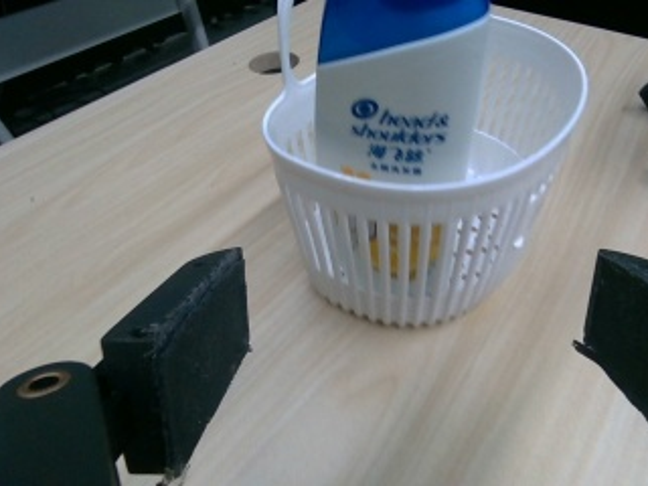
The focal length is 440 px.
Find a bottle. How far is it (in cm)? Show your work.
Location: (406, 92)
Edge pixels: (316, 91), (482, 91)
Span in pixels = 482 - 316 = 166 px
Physical span ≈ 5.6 cm
Distance from the camera = focal length * physical span / span in pixels = 440 * 5.6 / 166 = 14.8 cm
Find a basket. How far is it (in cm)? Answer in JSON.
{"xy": [426, 244], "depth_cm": 17.2}
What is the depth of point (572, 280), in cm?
24.7
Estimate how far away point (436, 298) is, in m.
0.204
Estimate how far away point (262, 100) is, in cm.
38.1
